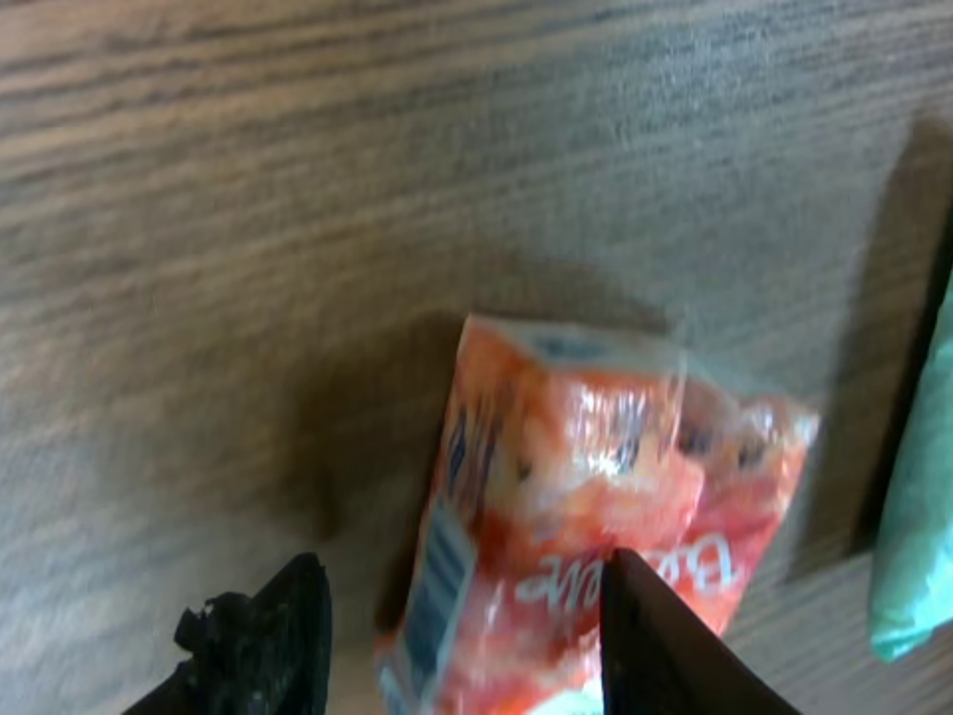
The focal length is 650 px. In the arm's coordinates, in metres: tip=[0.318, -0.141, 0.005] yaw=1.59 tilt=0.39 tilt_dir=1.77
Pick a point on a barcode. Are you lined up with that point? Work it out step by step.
Barcode: at (443, 572)
Spot straight below the gripper: (463, 586)
Offset right in the image ≈ -0.002 m
Offset up in the image ≈ 0.000 m
Image right, in the arm's axes = (cos(yaw), sin(yaw)) = (cos(1.59), sin(1.59)) = (-0.019, 1.000)
Image up, in the arm's axes = (-sin(yaw), cos(yaw)) = (-1.000, -0.019)
Move = offset right × image right + offset up × image up = -0.002 × (-0.019, 1.000) + 0.000 × (-1.000, -0.019) = (0.000, -0.002) m
Goal = tip + move = (0.318, -0.141) + (0.000, -0.002) = (0.318, -0.143) m
Distance to move = √(0.000² + (-0.002)²) = 0.002 m
Lined up (within 0.02 m)? 0.002 < 0.02, so yes
